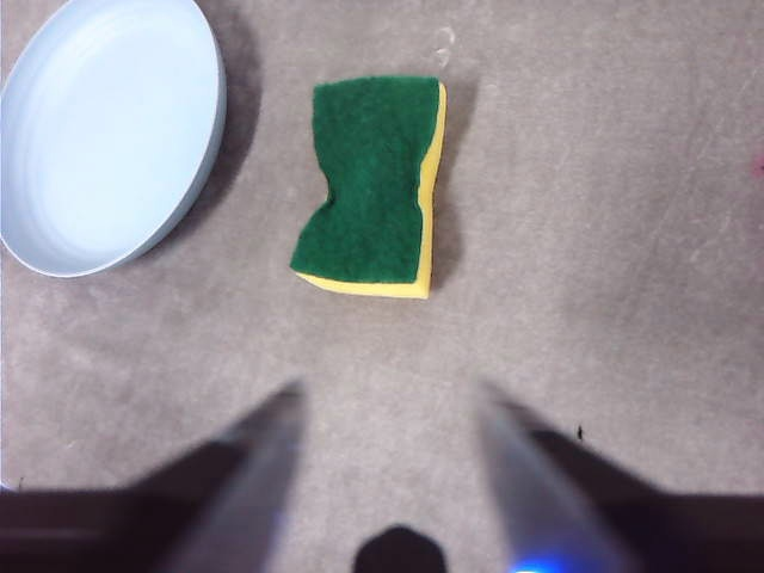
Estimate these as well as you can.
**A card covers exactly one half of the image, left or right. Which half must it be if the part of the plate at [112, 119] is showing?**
right

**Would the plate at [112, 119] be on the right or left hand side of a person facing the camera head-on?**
right

